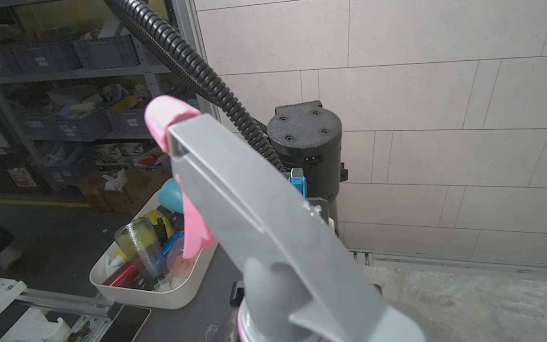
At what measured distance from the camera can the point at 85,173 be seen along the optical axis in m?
2.594

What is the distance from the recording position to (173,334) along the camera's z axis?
0.613m

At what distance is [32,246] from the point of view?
2163 millimetres

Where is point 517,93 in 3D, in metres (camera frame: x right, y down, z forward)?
(0.463, -0.137, 0.496)

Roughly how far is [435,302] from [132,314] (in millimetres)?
680

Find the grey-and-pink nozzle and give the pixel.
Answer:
(266,225)

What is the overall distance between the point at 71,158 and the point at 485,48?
304.2 cm

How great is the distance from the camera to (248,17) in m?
0.543

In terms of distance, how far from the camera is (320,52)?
54.4 centimetres

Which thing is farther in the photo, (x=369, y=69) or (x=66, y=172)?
(x=66, y=172)

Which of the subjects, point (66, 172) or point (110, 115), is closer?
point (110, 115)

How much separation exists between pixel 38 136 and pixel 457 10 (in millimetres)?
3021

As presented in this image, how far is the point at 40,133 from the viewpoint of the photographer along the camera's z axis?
237.9 cm

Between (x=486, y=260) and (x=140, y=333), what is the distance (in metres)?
0.856

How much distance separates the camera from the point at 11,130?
8.379 ft

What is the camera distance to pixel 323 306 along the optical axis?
0.062 metres

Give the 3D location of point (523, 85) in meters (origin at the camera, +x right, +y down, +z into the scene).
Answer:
(0.465, -0.149, 0.486)

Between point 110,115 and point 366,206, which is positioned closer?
point 366,206
